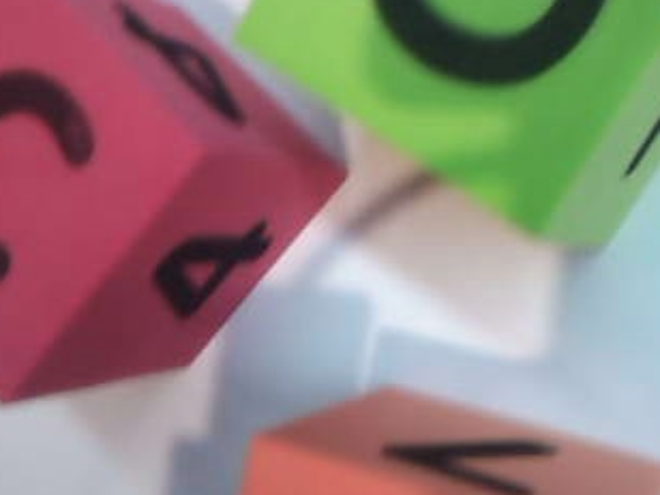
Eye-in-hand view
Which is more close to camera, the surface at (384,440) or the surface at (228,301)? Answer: the surface at (384,440)
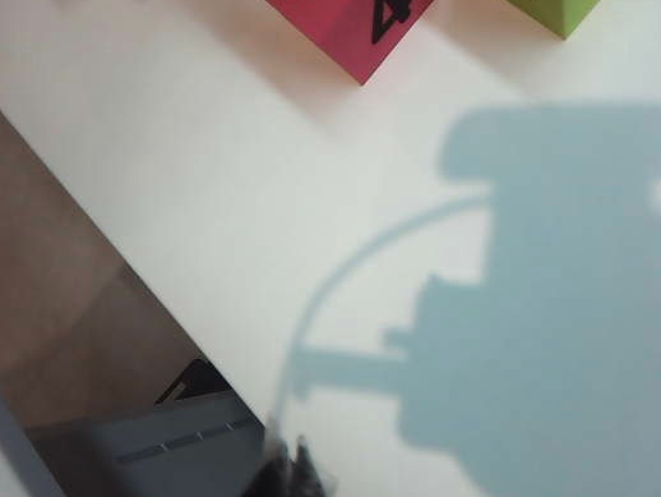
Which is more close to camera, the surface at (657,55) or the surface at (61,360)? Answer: the surface at (657,55)
